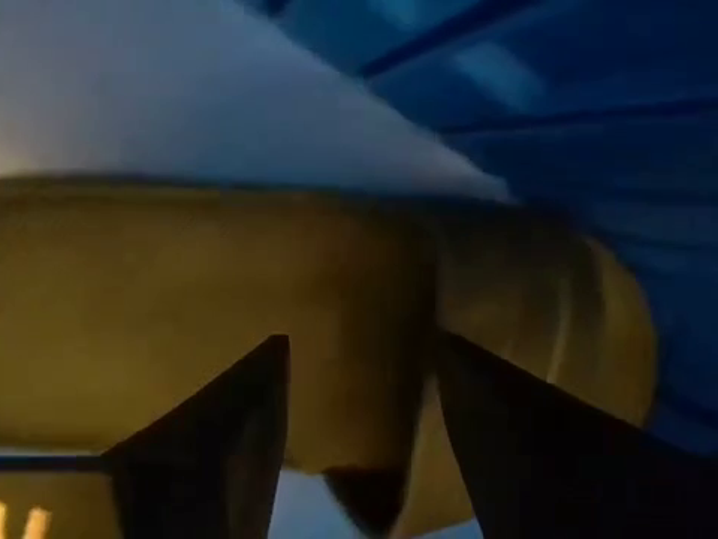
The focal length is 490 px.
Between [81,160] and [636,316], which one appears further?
[636,316]

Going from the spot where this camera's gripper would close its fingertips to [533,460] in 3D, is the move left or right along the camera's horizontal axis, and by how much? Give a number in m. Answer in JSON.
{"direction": "right", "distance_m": 0.021}

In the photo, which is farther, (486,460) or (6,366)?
(6,366)

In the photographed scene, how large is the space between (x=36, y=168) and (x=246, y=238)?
63mm

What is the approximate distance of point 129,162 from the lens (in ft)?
0.459

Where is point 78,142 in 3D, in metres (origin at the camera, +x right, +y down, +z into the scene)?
(-0.081, -0.037, 0.134)

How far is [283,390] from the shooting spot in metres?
0.090

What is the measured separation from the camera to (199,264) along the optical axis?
0.142 metres

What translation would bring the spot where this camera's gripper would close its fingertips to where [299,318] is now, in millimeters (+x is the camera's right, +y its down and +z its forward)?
(-22, -3, 43)

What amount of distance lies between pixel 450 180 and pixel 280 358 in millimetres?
108

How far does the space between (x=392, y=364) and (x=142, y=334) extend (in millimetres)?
78

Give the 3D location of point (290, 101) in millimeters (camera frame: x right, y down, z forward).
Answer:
(-22, -53, 152)

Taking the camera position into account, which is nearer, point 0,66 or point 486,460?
point 486,460

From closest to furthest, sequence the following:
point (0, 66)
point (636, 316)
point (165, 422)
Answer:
1. point (165, 422)
2. point (0, 66)
3. point (636, 316)

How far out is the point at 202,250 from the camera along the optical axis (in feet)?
0.465

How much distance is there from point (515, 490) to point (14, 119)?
0.152 metres

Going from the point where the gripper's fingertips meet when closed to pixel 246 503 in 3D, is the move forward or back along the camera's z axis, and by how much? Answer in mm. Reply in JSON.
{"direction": "back", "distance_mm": 43}

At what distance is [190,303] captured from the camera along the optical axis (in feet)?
0.468

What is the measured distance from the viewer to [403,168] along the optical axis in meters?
0.168

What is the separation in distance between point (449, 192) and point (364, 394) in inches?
3.02

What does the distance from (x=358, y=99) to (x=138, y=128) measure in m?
0.069

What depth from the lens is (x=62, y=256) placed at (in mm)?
132

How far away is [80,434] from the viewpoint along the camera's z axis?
0.139m

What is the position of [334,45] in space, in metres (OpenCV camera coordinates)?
(-0.007, -0.064, 0.137)

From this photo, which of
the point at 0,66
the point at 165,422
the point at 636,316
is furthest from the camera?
the point at 636,316

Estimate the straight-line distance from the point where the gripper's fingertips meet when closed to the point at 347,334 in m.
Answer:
0.046

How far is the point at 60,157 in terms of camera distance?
0.438 ft
